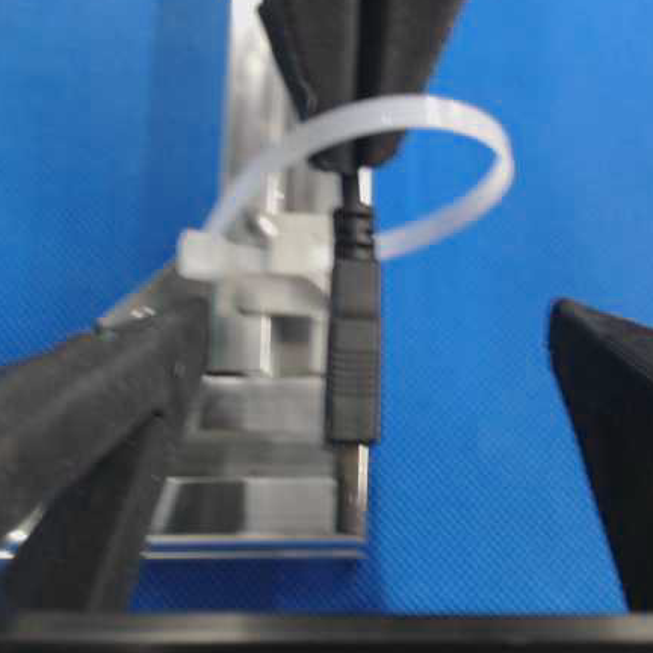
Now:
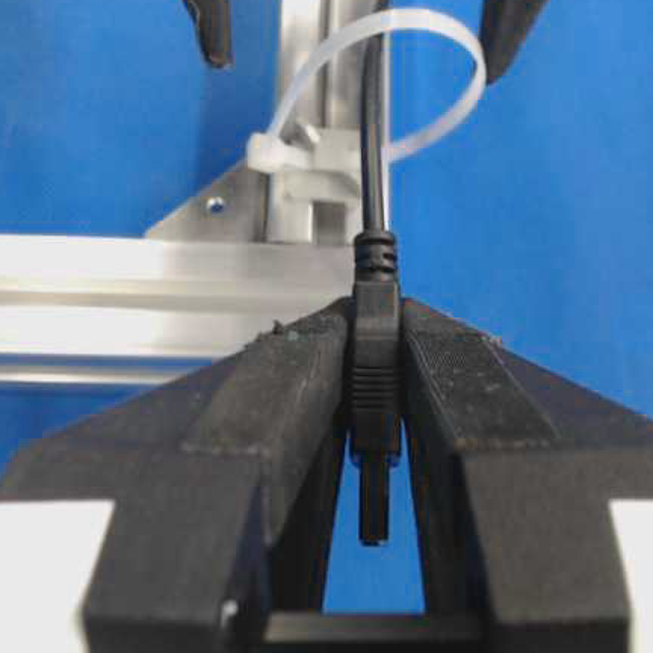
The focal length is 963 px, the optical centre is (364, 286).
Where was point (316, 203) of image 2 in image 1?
[274, 316]
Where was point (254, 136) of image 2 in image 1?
[188, 234]
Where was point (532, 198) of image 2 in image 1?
[553, 278]
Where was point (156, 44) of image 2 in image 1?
[81, 88]
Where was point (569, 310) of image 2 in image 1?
hidden
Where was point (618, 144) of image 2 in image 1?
out of view
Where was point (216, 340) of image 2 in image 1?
hidden
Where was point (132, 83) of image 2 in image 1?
[50, 141]
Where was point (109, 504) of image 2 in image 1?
out of view
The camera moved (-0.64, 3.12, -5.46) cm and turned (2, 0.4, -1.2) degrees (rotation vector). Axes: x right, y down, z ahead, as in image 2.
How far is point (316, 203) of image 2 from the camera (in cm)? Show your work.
Same point in image 1: (274, 316)
Lens distortion: small
Without the rotation = (274, 316) rotated by (-2, -0.4, 1.2) degrees = (266, 348)
Shift in y = 348 − 203 = 145 px
Pixels from centre = 348 − 286 = 62 px
Depth = (focal length × move down − pixels from centre × move ahead) ÷ shift = (963 × 3.12 − 62 × (-5.46)) ÷ 145 = (3004.56 − (-338.52)) ÷ 145 = 3343.08 ÷ 145 = 23.1 cm
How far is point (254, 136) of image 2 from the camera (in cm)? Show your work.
Same point in image 1: (188, 234)
Lens distortion: small
Without the rotation = (188, 234) rotated by (-2, -0.4, 1.2) degrees = (182, 264)
Shift in y = 264 − 136 = 128 px
Pixels from centre = 264 − 286 = -22 px
Depth = (focal length × move down − pixels from centre × move ahead) ÷ shift = (963 × 3.12 − (-22) × (-5.46)) ÷ 128 = (3004.56 − 120.12) ÷ 128 = 2884.44 ÷ 128 = 22.5 cm
